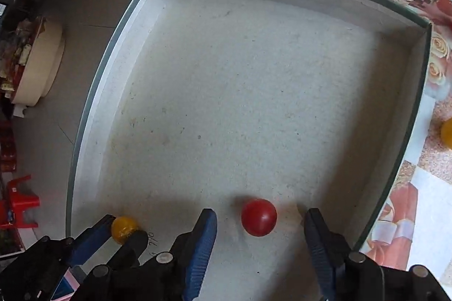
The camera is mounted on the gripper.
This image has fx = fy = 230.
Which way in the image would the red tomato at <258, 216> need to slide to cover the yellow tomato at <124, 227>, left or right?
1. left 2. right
1. left
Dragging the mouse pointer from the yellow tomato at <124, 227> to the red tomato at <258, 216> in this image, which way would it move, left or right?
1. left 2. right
2. right
